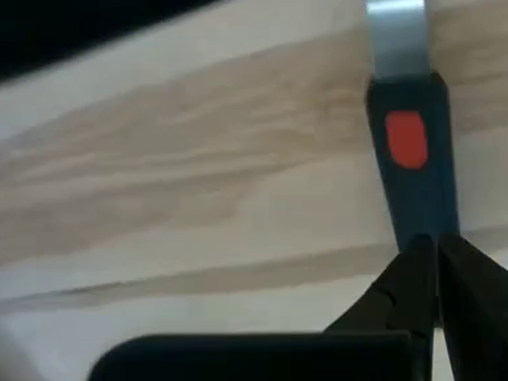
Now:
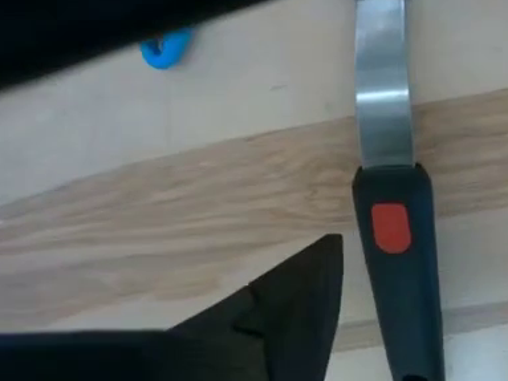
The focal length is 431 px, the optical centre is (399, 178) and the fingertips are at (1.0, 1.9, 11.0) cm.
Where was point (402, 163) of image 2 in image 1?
[417, 71]
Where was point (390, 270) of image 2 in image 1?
[407, 184]
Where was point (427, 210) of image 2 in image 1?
[444, 120]
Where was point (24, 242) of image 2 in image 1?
[42, 172]
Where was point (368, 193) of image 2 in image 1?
[381, 103]
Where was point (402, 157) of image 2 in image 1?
[417, 65]
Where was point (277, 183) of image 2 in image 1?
[288, 103]
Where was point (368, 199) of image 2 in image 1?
[382, 110]
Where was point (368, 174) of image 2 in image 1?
[380, 84]
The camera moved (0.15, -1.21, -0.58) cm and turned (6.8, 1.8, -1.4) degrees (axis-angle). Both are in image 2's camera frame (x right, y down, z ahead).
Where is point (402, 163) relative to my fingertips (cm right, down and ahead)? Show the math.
Match in image 1: (417, 71)
Lens distortion: small
With the camera's turn undone = (417, 71) rotated by (-6.8, -1.8, 1.4) degrees = (405, 124)
Shift in y = 124 - 163 = -39 px
Pixels from centre = 124 - 178 = -54 px
Depth = (focal length × move down - pixels from centre × move ahead) / shift = (431 × (-1.21) - (-54) × (-0.58)) / (-39) = (-521.51 - 31.32) / (-39) = -552.83 / (-39) = 14.2 cm
Right of the camera = (x - centre x) × depth / focal length = (402 - 399) × 14.2 / 431 = 0.1 cm
Down from the camera = (y - centre y) × depth / focal length = (163 - 178) × 14.2 / 431 = -0.5 cm
Offset = (right, down, depth) - fingertips = (0.1, -0.5, 14.2) - (1.0, 1.9, 11.0) = (-0.9, -2.4, 3.2) cm
Would the fingertips close on that exact spot? no
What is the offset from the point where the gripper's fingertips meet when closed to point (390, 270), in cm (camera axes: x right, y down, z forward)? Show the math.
Match in image 1: (407, 184)
Lens distortion: small
With the camera's turn undone = (407, 184) rotated by (-6.8, -1.8, 1.4) degrees = (393, 236)
Shift in y = 236 - 270 = -34 px
Pixels from centre = 236 - 178 = 58 px
Depth = (focal length × move down - pixels from centre × move ahead) / shift = (431 × (-1.21) - 58 × (-0.58)) / (-34) = (-521.51 - (-33.64)) / (-34) = -487.87 / (-34) = 14.3 cm
Right of the camera = (x - centre x) × depth / focal length = (390 - 399) × 14.3 / 431 = -0.3 cm
Down from the camera = (y - centre y) × depth / focal length = (270 - 178) × 14.3 / 431 = 3.1 cm
Offset = (right, down, depth) - fingertips = (-0.3, 3.1, 14.3) - (1.0, 1.9, 11.0) = (-1.3, 1.2, 3.3) cm
Would the fingertips close on that exact spot? no
